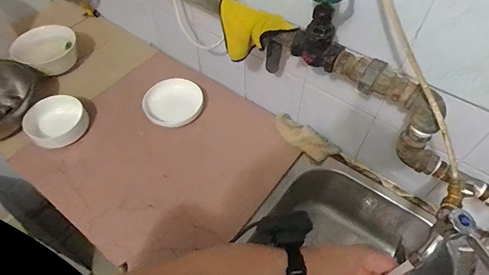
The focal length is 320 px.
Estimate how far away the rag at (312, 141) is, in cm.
73.1
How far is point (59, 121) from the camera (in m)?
0.711
